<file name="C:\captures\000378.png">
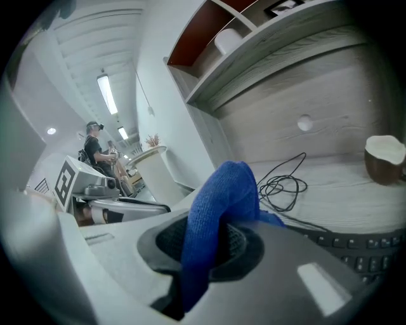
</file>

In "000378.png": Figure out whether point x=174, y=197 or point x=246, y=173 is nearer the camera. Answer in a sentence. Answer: Weighing point x=246, y=173 against point x=174, y=197 for camera distance, the nearer is point x=246, y=173.
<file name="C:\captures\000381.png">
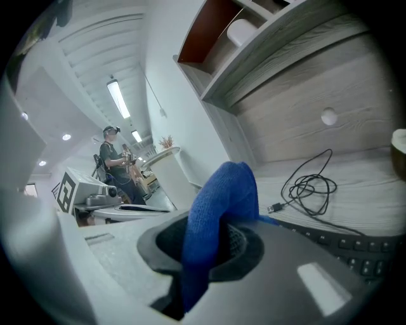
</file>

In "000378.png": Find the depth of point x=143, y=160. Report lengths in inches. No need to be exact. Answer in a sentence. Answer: Along the camera's viewing axis, point x=143, y=160 is 34 inches out.
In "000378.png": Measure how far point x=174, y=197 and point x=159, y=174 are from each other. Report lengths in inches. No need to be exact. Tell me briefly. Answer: Straight-line distance, point x=174, y=197 to point x=159, y=174: 13 inches.
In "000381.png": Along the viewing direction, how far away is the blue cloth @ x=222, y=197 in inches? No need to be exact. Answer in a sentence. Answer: Measured from the camera, the blue cloth @ x=222, y=197 is 3 inches away.
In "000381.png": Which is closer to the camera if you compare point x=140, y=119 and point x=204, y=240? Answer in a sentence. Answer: Between point x=204, y=240 and point x=140, y=119, the nearer to the camera turns out to be point x=204, y=240.
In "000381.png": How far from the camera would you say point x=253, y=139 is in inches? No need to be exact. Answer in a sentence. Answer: The distance from the camera to point x=253, y=139 is 15 inches.
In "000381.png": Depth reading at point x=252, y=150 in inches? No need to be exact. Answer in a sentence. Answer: Along the camera's viewing axis, point x=252, y=150 is 16 inches out.
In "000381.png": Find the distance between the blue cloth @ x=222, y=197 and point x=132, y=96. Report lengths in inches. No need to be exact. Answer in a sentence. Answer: Measured in 3D, the distance from the blue cloth @ x=222, y=197 to point x=132, y=96 is 117 inches.
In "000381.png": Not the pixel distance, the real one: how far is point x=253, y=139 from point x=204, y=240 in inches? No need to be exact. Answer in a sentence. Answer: A straight line from point x=253, y=139 to point x=204, y=240 would be 16 inches long.
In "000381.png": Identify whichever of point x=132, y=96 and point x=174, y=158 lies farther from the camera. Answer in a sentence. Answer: Looking at point x=132, y=96 and point x=174, y=158, the one further back is point x=132, y=96.
